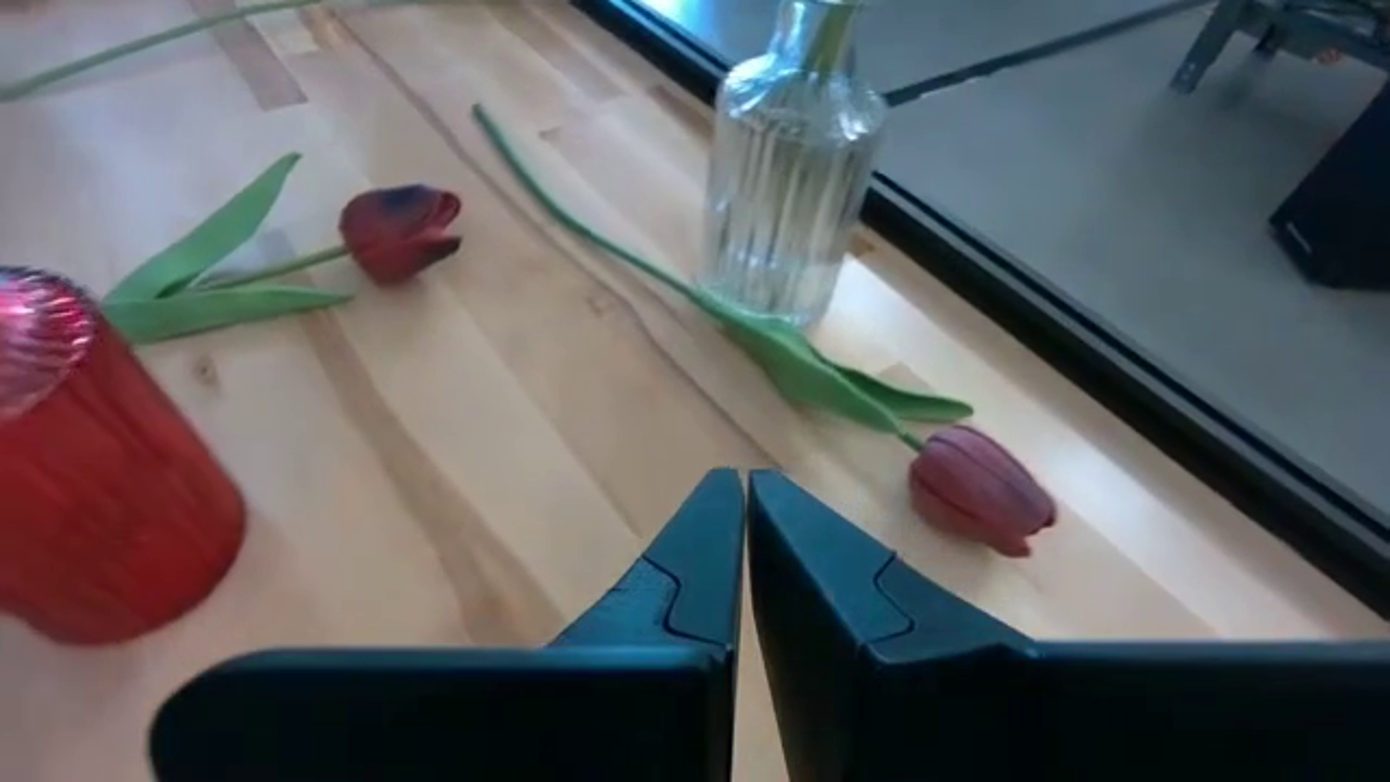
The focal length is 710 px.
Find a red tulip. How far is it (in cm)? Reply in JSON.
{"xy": [982, 483], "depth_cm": 21.6}
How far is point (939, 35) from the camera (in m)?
2.451
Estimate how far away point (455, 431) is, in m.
0.246
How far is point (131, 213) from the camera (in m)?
0.302
